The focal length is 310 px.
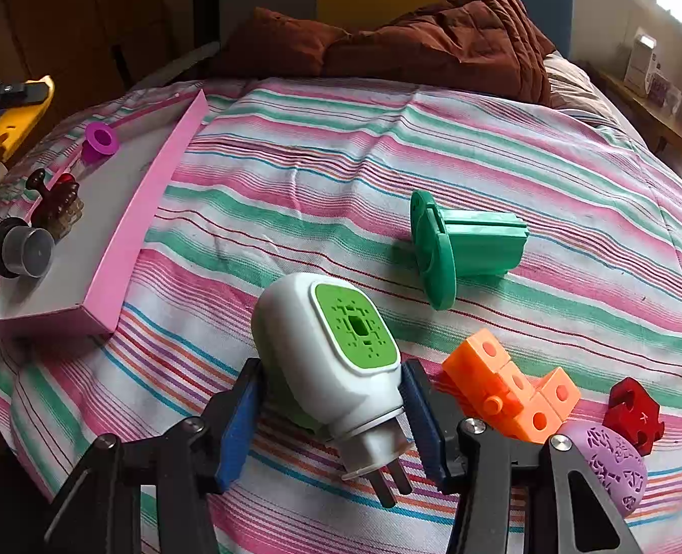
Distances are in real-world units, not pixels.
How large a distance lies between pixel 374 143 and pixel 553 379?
218mm

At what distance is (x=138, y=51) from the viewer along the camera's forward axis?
87.0 cm

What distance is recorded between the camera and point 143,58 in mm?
916

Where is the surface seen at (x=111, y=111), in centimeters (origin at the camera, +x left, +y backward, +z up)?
(44.9, -42.1, 33.1)

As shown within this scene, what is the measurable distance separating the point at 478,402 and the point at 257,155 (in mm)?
235

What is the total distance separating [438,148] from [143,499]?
1.024 ft

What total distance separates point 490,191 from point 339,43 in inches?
11.19

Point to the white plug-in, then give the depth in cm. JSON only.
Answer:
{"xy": [329, 359], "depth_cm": 9.1}

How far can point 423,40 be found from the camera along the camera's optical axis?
294 millimetres

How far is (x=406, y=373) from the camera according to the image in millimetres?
105

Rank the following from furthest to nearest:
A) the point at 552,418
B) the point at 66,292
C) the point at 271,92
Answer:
1. the point at 271,92
2. the point at 66,292
3. the point at 552,418

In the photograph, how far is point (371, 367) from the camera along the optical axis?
0.311 ft

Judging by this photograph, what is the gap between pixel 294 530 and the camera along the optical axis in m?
0.092

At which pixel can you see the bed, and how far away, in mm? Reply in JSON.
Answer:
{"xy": [561, 171], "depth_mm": 228}

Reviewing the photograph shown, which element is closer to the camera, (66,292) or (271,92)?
(66,292)

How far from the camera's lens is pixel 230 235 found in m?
0.187

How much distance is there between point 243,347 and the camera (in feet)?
0.465

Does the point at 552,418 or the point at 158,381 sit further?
the point at 158,381

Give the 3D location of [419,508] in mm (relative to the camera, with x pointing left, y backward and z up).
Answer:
(-33, -98, -94)
